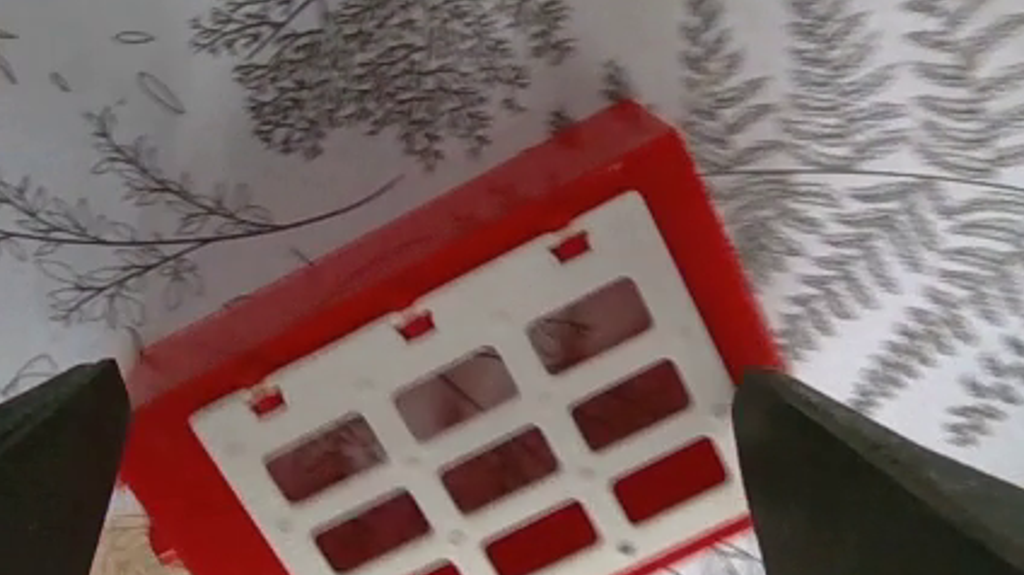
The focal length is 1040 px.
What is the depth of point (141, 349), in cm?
18.3
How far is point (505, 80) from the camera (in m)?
0.172
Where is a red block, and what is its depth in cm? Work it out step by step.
Pixel: (431, 443)
Edges: (177, 558), (749, 283)
Size in the image = sqrt((749 - 177)^2 + (558 - 283)^2) = 635 px
Physical size: about 9.5 cm
Distance = focal length * physical size / size in the image = 1040 * 9.5 / 635 = 15.6 cm
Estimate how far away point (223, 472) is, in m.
0.153
